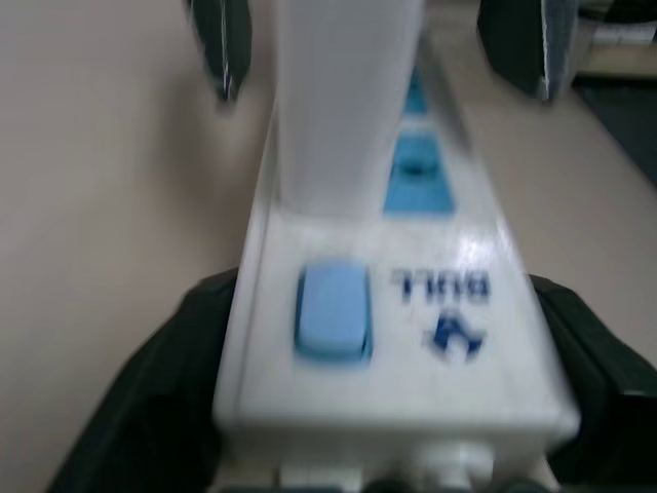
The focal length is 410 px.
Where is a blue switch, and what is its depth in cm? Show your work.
Location: (331, 309)
Edges: (297, 310), (369, 310)
Span in pixels = 369 − 297 = 72 px
True span ≈ 1.2 cm
Depth = focal length × true span ÷ span in pixels = 410 × 1.2 ÷ 72 = 6.8 cm
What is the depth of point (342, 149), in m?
0.075
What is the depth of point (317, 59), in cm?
6.3
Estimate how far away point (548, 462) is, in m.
0.068
